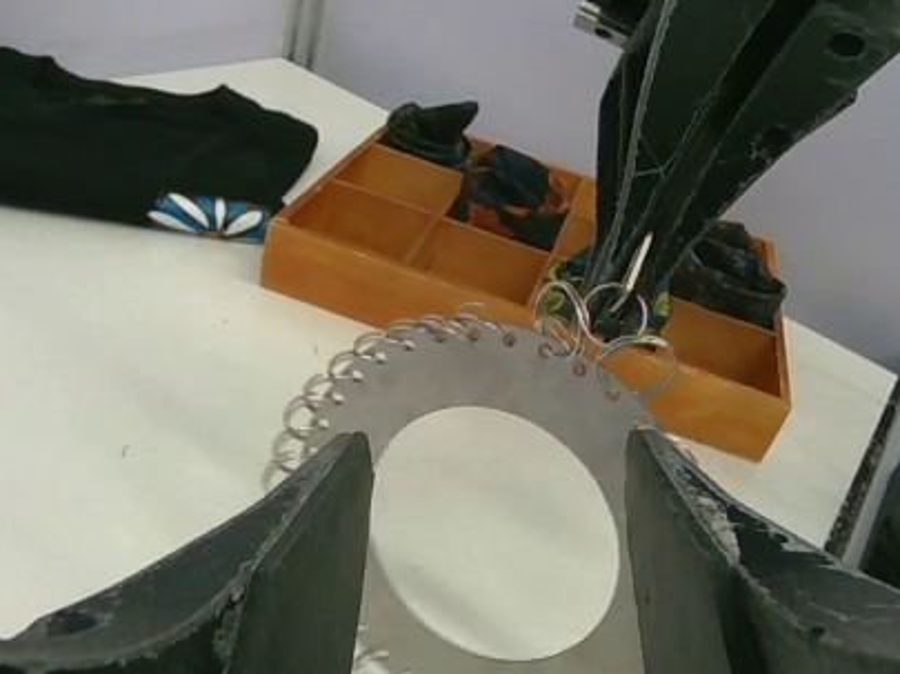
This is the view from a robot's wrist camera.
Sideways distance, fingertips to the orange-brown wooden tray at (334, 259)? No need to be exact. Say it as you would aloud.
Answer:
Ten centimetres left.
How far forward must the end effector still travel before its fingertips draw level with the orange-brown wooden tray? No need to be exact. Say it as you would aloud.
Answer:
Thirty-one centimetres.
